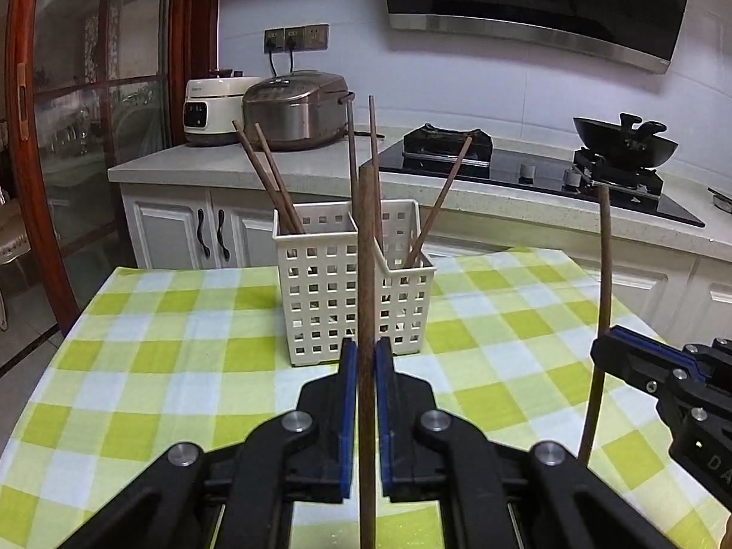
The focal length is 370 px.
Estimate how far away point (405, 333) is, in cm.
37.1
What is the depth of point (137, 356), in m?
0.354
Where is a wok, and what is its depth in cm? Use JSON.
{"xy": [625, 147], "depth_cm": 66.6}
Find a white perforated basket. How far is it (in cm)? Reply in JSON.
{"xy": [319, 261], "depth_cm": 31.3}
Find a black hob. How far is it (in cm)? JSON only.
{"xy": [635, 190], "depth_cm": 71.9}
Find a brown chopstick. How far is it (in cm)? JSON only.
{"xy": [416, 250], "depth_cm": 37.0}
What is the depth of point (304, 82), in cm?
88.4
